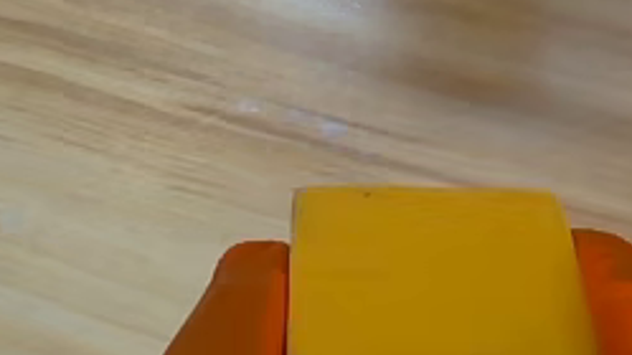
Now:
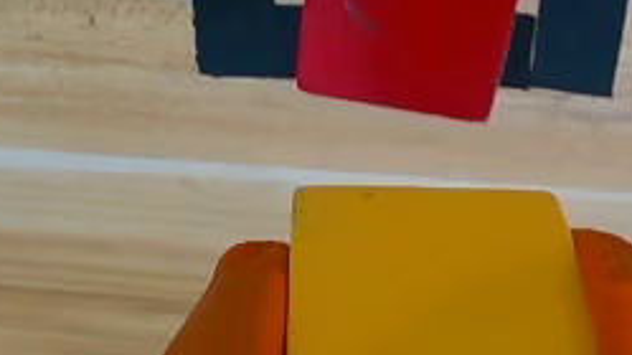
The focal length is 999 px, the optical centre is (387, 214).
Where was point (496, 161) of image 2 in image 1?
out of view
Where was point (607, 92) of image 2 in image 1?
out of view
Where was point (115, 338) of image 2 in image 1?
out of view
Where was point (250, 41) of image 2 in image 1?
out of view
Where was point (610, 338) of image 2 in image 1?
on the gripper
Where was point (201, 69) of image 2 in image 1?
out of view
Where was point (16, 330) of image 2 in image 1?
out of view
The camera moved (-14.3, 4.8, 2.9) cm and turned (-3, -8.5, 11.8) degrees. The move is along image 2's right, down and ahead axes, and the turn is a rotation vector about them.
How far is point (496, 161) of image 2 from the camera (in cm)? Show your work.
Match in image 1: out of view, so can't triangulate
Estimated depth ~ 25.4 cm
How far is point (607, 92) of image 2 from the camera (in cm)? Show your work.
Match in image 1: out of view, so can't triangulate
Estimated depth ~ 23.9 cm
